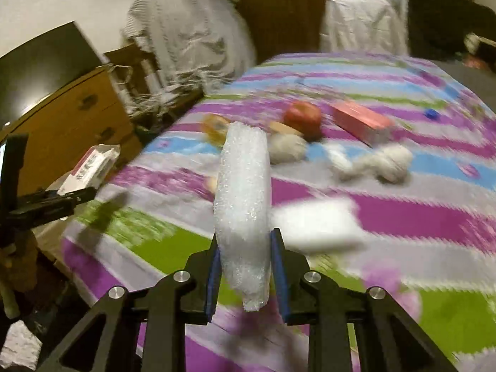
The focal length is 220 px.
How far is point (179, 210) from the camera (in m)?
0.275
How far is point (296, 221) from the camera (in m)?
0.192
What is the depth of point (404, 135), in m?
0.306
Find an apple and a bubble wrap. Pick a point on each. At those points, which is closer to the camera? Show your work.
Apple: pixel (302, 115), depth ≈ 33.7 cm
Bubble wrap: pixel (244, 193), depth ≈ 11.8 cm
Depths: 11.8 < 33.7
Closer to the camera: bubble wrap
